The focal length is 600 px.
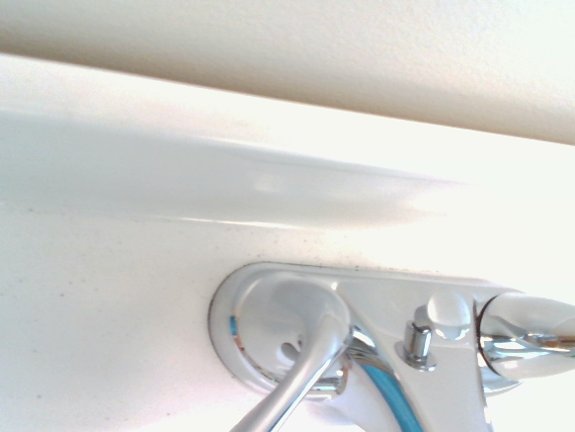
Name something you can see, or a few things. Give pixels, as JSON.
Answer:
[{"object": "chrome central spout", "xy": [544, 336]}]

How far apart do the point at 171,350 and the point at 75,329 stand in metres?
0.032

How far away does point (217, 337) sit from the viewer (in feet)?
0.686

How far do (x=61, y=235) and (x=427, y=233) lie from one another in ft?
0.481

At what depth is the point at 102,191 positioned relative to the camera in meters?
0.198

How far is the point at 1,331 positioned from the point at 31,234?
0.103 feet

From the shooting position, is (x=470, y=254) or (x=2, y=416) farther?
(x=470, y=254)

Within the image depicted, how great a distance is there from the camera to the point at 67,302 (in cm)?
19.6

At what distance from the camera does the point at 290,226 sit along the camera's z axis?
0.234 metres

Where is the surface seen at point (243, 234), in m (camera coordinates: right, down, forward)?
(-0.017, 0.007, 0.226)

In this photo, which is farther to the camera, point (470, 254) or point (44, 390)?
point (470, 254)

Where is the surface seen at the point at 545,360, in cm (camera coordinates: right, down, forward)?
(10.0, 5.6, 23.3)

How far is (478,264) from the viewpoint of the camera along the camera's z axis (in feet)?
0.878

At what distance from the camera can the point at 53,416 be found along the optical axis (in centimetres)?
18.7

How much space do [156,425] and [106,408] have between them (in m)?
0.017

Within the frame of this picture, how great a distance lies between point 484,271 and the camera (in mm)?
268

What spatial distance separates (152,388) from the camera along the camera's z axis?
0.200m
